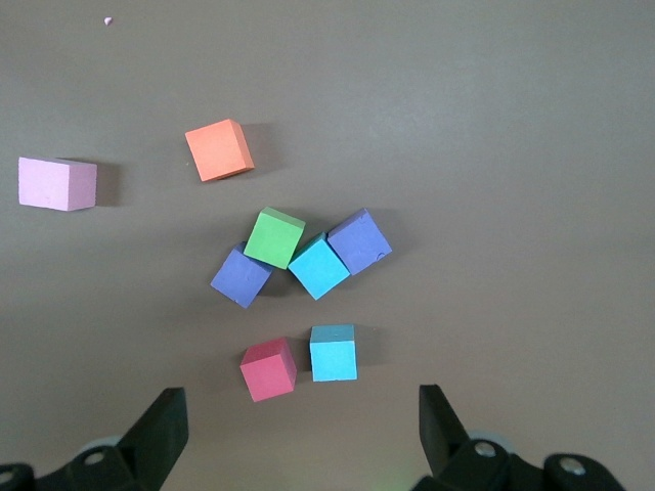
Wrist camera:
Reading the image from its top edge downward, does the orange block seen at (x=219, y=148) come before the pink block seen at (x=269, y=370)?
yes
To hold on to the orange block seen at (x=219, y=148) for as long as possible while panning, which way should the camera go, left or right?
left
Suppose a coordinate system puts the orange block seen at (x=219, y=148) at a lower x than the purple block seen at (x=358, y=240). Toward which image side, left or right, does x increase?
right
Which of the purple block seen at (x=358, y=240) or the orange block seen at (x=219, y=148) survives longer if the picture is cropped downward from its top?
the purple block
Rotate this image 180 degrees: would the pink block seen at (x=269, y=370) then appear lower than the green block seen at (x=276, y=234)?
no
